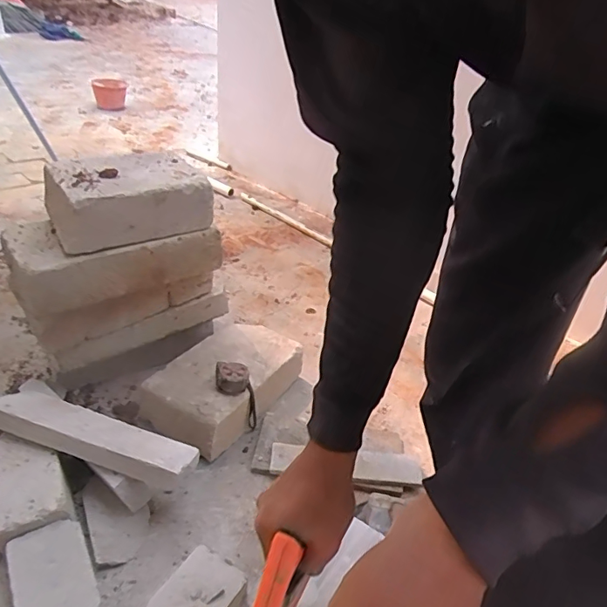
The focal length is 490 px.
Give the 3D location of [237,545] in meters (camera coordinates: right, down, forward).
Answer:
(-0.118, 0.431, 0.862)

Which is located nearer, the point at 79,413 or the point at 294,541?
the point at 294,541

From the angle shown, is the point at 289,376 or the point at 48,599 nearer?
the point at 48,599

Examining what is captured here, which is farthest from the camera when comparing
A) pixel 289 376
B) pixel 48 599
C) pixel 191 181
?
pixel 289 376

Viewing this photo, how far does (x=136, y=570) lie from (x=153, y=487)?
0.454ft

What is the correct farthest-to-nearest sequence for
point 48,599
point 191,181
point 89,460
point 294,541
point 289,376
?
point 289,376 → point 191,181 → point 89,460 → point 48,599 → point 294,541

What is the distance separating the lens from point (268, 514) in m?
0.397

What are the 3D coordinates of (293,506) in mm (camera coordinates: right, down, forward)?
(-8, 166, 397)

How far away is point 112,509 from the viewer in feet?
2.799

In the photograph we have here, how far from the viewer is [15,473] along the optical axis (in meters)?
0.813

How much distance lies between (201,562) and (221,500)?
189 mm

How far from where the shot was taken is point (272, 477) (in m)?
0.963

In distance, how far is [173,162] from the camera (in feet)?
3.317

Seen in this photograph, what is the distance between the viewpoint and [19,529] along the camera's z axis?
0.743 metres

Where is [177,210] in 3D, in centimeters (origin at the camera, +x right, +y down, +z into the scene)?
(-24.0, -17.6, 93.5)

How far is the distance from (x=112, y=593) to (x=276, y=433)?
1.411 ft

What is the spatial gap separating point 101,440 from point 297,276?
0.949 m

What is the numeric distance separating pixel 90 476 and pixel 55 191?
0.556 meters

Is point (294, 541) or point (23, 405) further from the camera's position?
point (23, 405)

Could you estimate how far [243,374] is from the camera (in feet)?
3.316

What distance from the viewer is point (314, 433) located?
41.6 centimetres

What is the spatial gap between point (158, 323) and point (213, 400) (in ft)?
0.817

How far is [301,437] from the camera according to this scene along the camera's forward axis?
3.585 feet
